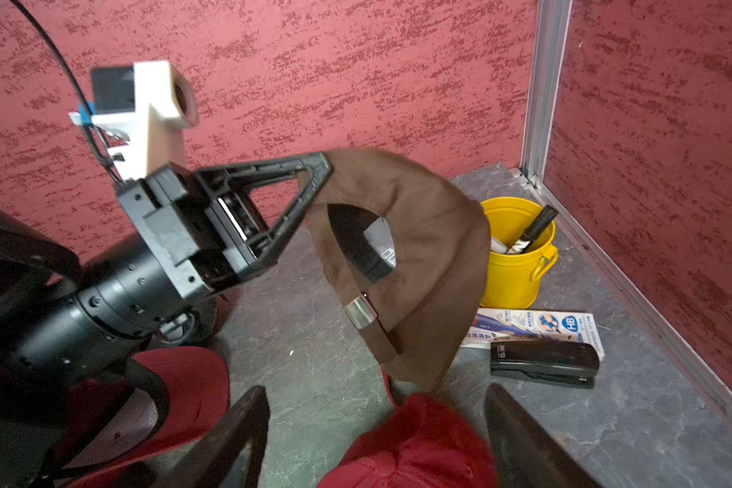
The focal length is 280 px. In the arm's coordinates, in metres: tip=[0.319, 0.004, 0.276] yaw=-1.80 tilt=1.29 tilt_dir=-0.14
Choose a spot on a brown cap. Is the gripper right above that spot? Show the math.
Brown cap: pixel (433, 224)
Where the gripper would land: (441, 486)
Offset right in the image ≈ 0.028 m, after correcting for the viewing angle (in raw pixels, the point is left of the landing spot)
Offset up in the image ≈ 0.123 m
Image right, in the arm's axes = (cos(yaw), sin(yaw)) = (cos(-1.80), sin(-1.80)) = (-0.227, -0.974)
Image up, in the arm's axes = (-sin(yaw), cos(yaw)) = (0.974, -0.227)
Move = offset right × image right + offset up × image up = 0.028 × (-0.227, -0.974) + 0.123 × (0.974, -0.227) = (0.113, -0.055) m
Target = tip + move = (0.319, 0.004) + (0.113, -0.055) = (0.432, -0.051) m
Length of the move = √(0.113² + (-0.055)²) = 0.126 m
Lined up (within 0.02 m)? 0.126 ≥ 0.02, so no
